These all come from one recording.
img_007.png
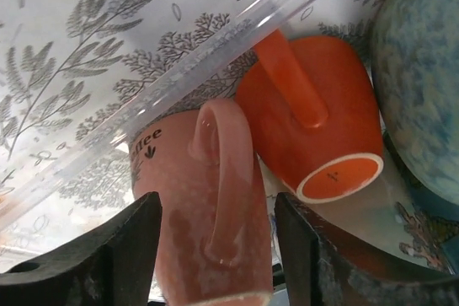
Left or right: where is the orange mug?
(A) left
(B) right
(B)
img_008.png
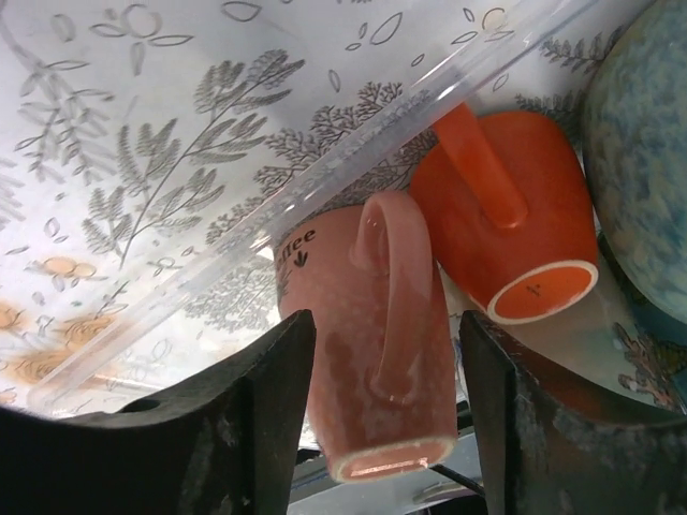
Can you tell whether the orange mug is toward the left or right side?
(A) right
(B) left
(A)
